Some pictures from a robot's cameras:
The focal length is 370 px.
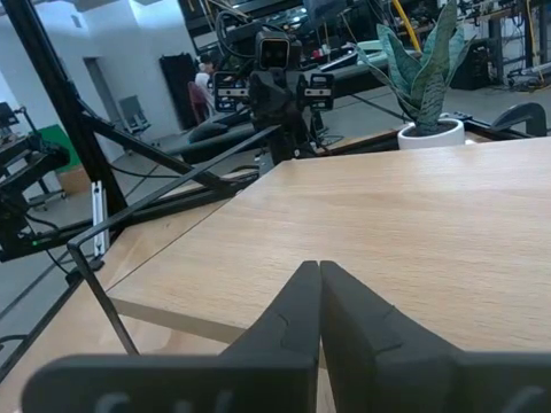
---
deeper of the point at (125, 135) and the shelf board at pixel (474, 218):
the point at (125, 135)
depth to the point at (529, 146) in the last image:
223 millimetres
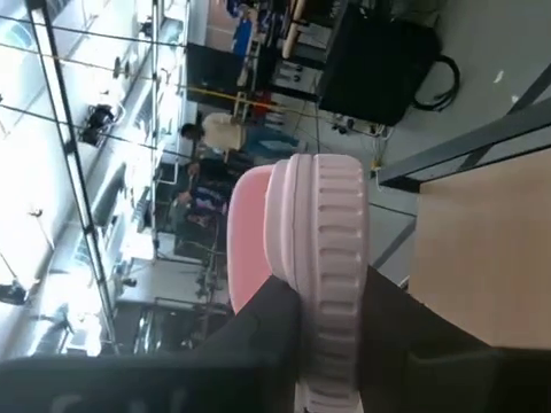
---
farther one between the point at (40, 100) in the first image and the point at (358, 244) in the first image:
the point at (40, 100) in the first image
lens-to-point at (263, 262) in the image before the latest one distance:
187 millimetres
